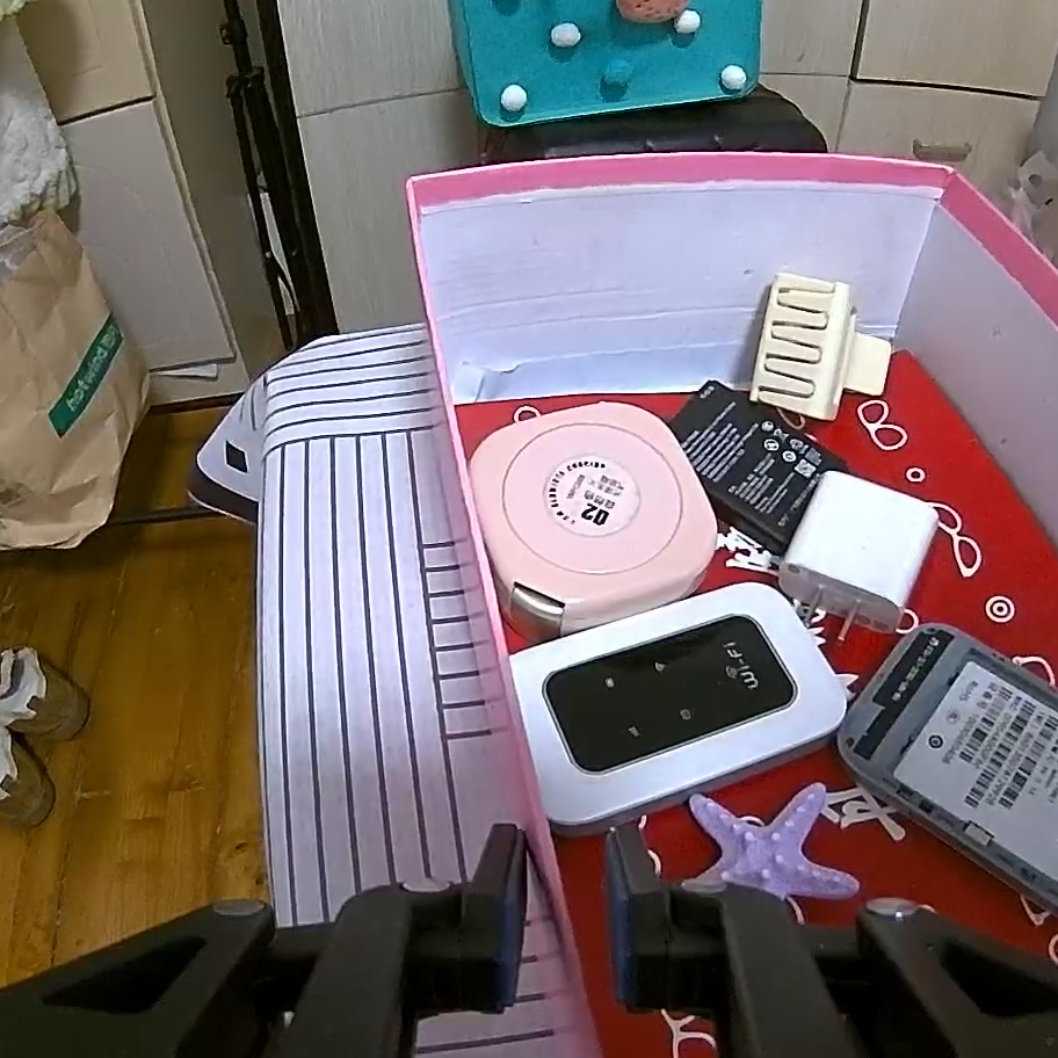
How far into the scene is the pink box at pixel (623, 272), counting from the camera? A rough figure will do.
29 cm from the camera.
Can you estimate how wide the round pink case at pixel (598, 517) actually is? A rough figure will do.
Looks like 7 cm.
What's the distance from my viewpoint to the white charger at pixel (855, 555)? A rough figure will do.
The camera is 27 cm from the white charger at pixel (855, 555).
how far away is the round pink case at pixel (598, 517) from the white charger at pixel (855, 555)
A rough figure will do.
8 cm
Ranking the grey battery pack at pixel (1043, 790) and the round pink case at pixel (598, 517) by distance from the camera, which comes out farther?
The round pink case is further away.
